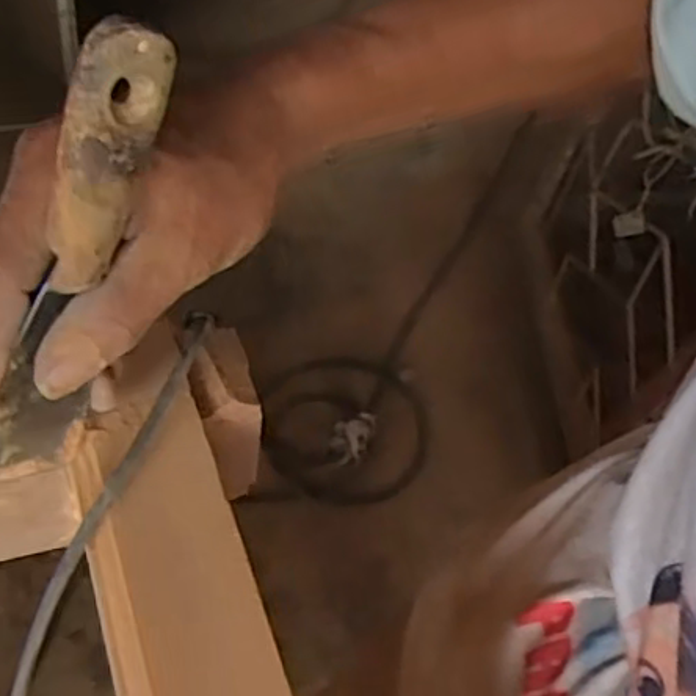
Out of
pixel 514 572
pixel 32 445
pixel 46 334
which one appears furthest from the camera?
pixel 514 572

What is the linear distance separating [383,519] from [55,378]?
1.238 m

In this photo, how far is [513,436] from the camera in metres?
1.688

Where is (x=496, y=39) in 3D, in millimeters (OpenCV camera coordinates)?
(55, -118, 355)

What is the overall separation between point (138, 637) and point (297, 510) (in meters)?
1.141

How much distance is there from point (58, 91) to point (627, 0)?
152.7cm

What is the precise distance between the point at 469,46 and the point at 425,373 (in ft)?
4.474

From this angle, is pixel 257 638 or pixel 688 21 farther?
pixel 688 21

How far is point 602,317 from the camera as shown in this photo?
1503mm

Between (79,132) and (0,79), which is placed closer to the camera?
(79,132)

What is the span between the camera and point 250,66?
0.321m

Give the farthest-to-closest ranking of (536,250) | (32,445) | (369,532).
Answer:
(536,250) > (369,532) > (32,445)

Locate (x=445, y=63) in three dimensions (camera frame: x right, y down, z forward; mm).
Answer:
(35, -107, 348)

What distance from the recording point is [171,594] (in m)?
0.299

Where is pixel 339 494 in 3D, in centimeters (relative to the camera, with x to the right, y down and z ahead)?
(-1.8, 24.5, 147.5)

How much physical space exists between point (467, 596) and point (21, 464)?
26.7cm

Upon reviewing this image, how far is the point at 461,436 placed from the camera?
1.697 metres

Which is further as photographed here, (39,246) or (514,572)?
(514,572)

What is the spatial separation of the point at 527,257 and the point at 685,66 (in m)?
1.327

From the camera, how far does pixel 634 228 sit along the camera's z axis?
1216mm

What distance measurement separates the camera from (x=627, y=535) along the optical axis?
338mm

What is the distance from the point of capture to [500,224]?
1649mm

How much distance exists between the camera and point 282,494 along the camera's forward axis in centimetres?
142.0
